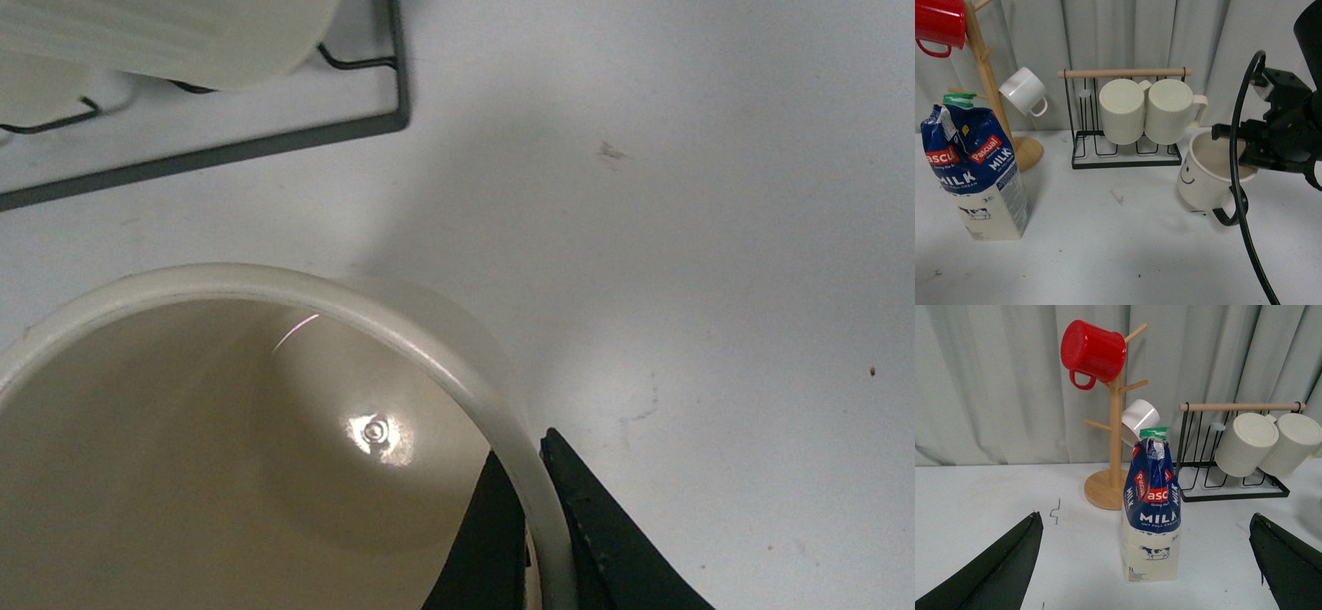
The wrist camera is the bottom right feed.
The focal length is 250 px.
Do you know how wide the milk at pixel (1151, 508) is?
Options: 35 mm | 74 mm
74 mm

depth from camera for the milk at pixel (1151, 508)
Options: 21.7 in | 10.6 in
10.6 in

